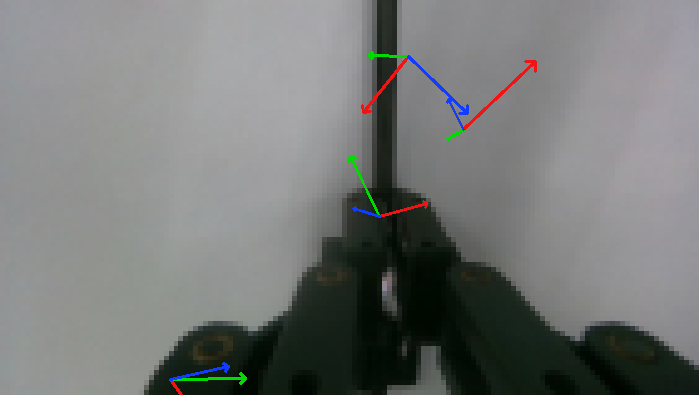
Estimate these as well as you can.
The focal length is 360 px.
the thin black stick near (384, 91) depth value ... 0.097m
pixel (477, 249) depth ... 0.110m
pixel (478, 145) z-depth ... 0.104m
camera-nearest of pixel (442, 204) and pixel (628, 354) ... pixel (628, 354)
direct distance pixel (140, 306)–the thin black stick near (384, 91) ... 0.097m
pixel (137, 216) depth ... 0.103m
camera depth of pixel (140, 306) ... 0.109m
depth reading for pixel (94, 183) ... 0.101m
